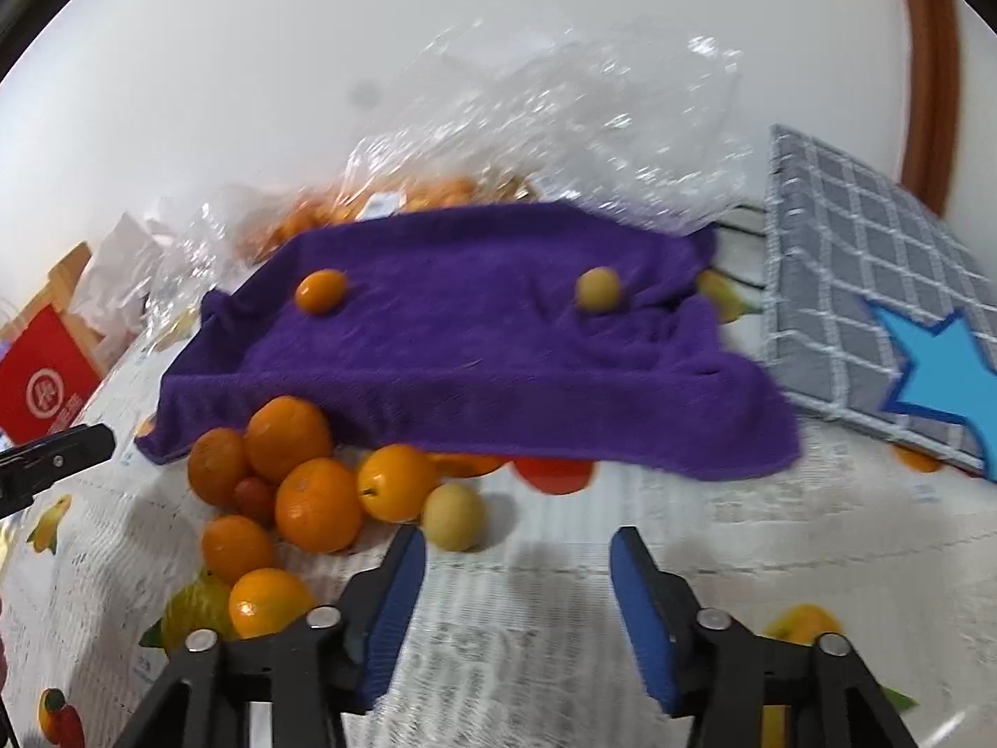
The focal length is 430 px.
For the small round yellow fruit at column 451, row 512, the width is 2.3 centimetres.
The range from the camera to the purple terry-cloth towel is 24.4 centimetres.
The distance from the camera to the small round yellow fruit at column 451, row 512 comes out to 15.4 centimetres.
